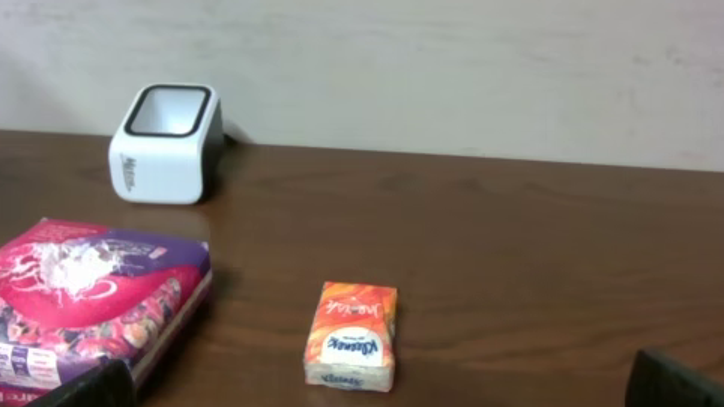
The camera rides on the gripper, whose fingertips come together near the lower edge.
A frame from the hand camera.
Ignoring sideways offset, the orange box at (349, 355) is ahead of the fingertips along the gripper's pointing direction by 16 centimeters.
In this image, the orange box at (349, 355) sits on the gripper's left.
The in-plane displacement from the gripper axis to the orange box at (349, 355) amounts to 1 centimeter left and 12 centimeters down.
